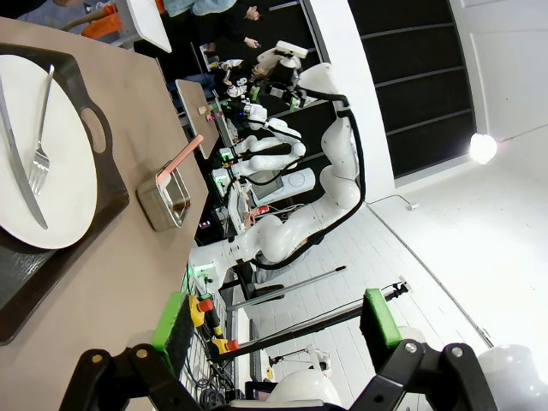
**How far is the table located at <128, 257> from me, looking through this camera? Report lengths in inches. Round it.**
approximately 19 in

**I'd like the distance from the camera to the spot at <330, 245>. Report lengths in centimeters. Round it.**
approximately 457 cm

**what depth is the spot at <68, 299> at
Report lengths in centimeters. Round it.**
approximately 30 cm

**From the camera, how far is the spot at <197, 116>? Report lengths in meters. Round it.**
approximately 2.19 m

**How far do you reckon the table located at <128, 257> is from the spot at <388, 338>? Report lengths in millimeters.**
approximately 478 mm

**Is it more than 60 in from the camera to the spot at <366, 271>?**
yes

